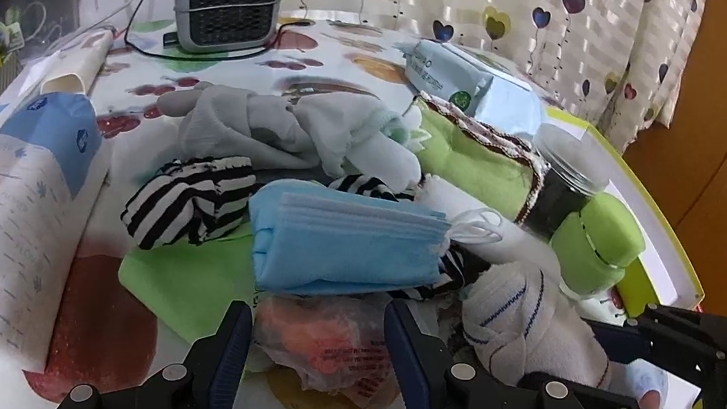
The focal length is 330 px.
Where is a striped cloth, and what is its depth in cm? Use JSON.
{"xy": [197, 199], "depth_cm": 12.4}
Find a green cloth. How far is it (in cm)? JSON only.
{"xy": [497, 180], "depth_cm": 18.2}
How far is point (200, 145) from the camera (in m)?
0.17
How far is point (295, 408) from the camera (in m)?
0.12
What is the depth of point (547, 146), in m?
0.18
